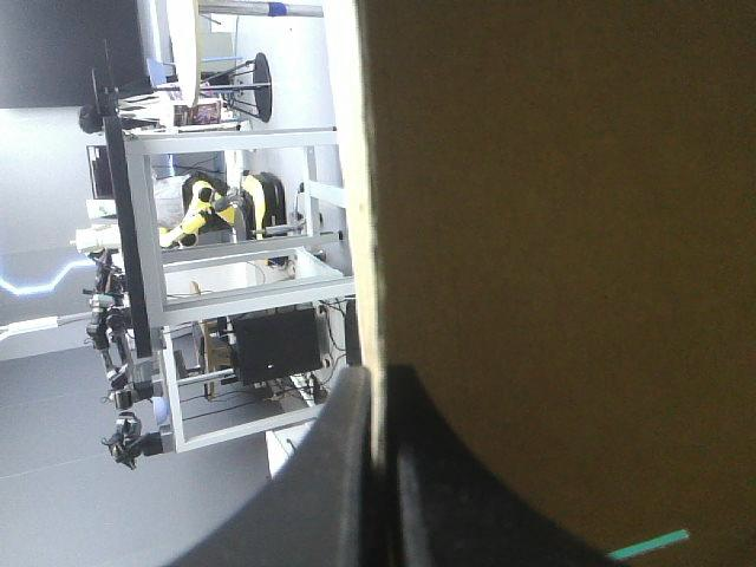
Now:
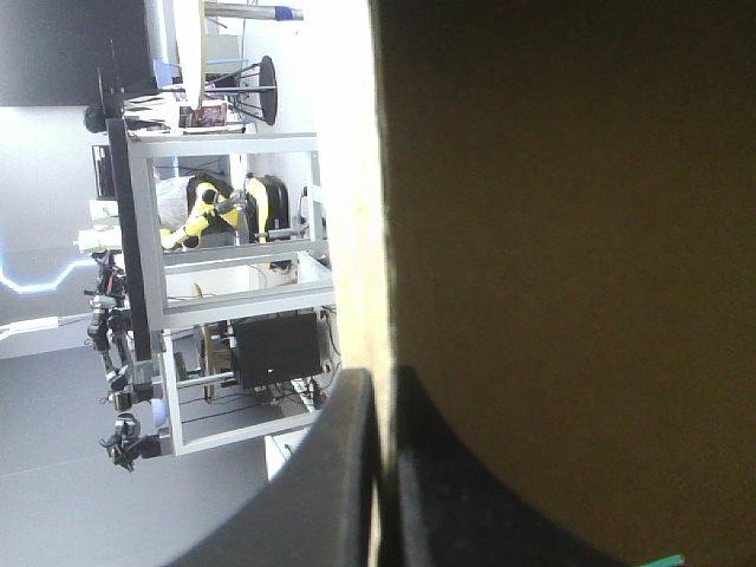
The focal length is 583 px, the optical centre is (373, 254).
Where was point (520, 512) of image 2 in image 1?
on the gripper
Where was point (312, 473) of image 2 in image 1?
on the gripper
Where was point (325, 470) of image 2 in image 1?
on the gripper
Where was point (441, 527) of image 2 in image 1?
on the gripper
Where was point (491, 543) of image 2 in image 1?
on the gripper
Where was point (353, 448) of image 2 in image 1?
on the gripper
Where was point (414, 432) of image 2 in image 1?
on the gripper
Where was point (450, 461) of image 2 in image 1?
on the gripper
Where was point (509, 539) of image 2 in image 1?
on the gripper
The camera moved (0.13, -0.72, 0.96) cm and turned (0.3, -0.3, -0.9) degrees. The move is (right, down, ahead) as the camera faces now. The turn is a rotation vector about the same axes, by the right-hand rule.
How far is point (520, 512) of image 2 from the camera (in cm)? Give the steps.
Same point in image 1: it moves with the camera, so can't triangulate
Depth ≈ 6.9 cm
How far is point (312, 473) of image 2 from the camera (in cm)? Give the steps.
Same point in image 1: it moves with the camera, so can't triangulate
Depth ≈ 7.9 cm
